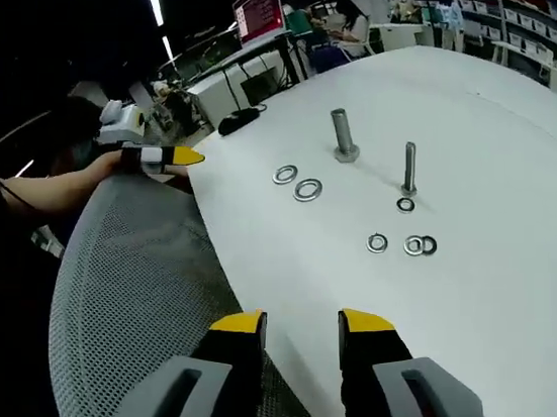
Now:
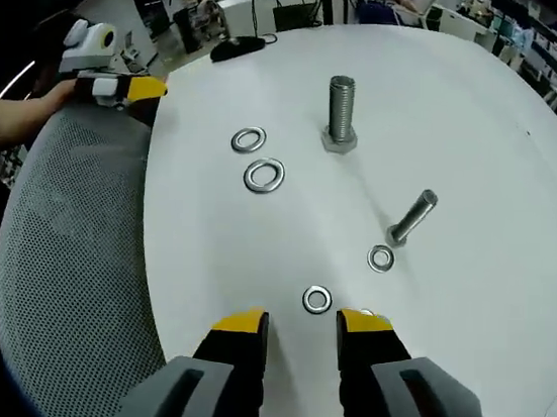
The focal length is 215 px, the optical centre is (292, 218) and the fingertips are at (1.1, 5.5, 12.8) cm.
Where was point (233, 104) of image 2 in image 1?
[260, 155]
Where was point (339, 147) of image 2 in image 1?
[348, 158]
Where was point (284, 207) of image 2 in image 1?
[329, 203]
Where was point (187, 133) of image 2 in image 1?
[232, 185]
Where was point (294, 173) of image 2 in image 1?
[327, 182]
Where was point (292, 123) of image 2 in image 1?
[311, 155]
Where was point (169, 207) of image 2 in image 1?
[240, 234]
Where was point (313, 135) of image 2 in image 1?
[329, 157]
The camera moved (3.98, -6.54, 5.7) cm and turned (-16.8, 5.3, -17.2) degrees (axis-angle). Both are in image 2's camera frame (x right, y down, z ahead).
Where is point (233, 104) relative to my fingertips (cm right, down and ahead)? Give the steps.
In image 1: (260, 155)
Lens distortion: too large to triangulate
Depth ≈ 23.6 cm
Right of the camera ≈ -7.6 cm
Down from the camera ≈ -14.4 cm
From the fingertips = (right, down, depth) − fingertips = (-7.6, -14.4, 23.6) − (1.1, 5.5, 12.8) = (-8.7, -19.9, 10.8) cm
Would closing now pinch that exact spot? no
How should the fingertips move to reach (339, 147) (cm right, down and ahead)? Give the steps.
In image 1: (348, 158)
Lens distortion: small
Corrected for the turn = (348, 158) rotated by (16.8, -5.3, 17.2) degrees = (359, 105)
Shift in y = 105 − 147 = -42 px
Pixels from centre = 105 − 218 = -113 px
Depth = (focal length × move down − pixels from centre × move ahead) ÷ shift = (215 × (-6.54) − (-113) × 5.7) ÷ (-42) = (-1406.1 − (-644.1)) ÷ (-42) = -762 ÷ (-42) = 18.1 cm
Right of the camera ≈ 4.1 cm
Down from the camera ≈ -6.3 cm
From the fingertips = (right, down, depth) − fingertips = (4.1, -6.3, 18.1) − (1.1, 5.5, 12.8) = (3.0, -11.8, 5.3) cm
Would closing now pinch that exact spot? no
